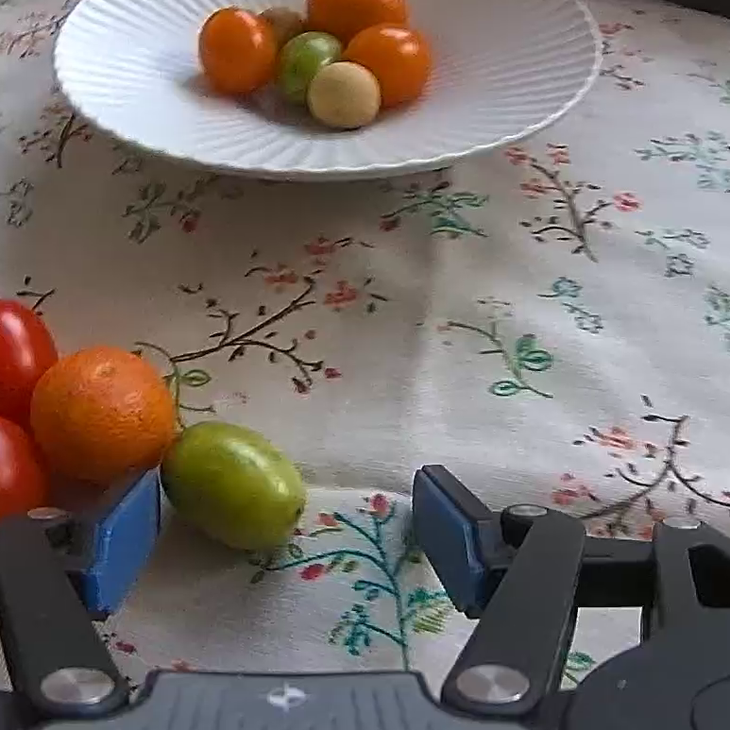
Not the length, the width: how wide is the green fruit located at x=229, y=478 (millimetres)? 34mm
I need the actual distance from the orange fruit located at x=102, y=410 to the white ribbed plate located at x=512, y=35, not the on-screen one. [millimetres] 216mm
Compute the depth of the orange fruit located at x=102, y=410 in camera coordinates. [millimetres] 163mm
How far into the scene is the green fruit located at x=229, y=478, counting from the camera (millimetres)? 153mm
